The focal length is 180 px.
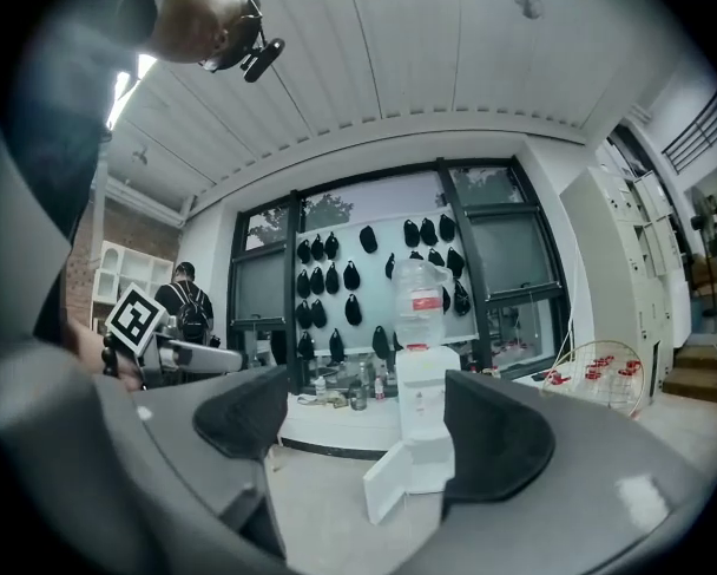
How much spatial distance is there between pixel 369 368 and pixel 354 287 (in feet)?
2.380

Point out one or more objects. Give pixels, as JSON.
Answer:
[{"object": "large clear bottle", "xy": [420, 299]}]

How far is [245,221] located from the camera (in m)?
2.204

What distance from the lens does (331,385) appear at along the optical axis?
1.560 meters

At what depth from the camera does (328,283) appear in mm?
1693

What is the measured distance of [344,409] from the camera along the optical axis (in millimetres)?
1246

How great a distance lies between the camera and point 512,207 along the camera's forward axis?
4.293 ft

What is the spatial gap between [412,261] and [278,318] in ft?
4.713

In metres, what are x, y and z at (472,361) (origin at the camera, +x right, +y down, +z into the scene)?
(0.883, 0.586, 1.197)

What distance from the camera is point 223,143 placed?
1368 millimetres

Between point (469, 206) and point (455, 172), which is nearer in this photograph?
point (469, 206)

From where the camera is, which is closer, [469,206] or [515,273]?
[515,273]

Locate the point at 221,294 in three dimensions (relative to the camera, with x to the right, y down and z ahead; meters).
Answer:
(-1.659, 0.091, 1.877)

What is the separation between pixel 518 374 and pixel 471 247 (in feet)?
3.910

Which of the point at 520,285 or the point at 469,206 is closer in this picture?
the point at 520,285

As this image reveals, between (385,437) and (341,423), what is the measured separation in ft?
1.073

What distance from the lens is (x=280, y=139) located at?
1529 mm

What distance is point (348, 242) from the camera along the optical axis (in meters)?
1.745
